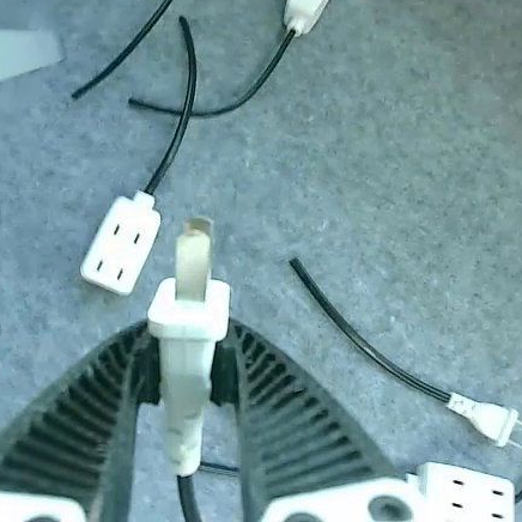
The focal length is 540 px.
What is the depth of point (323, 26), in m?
0.352
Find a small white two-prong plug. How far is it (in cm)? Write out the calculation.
Pixel: (496, 420)
Endpoints: (479, 430), (499, 404)
Size in the image = √((499 − 479)² + (430 − 404)²) = 33 px
True size ≈ 1.9 cm
Depth = focal length × true size ÷ size in the image = 540 × 1.9 ÷ 33 = 31.1 cm
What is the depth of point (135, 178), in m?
0.322
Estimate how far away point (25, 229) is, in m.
0.310
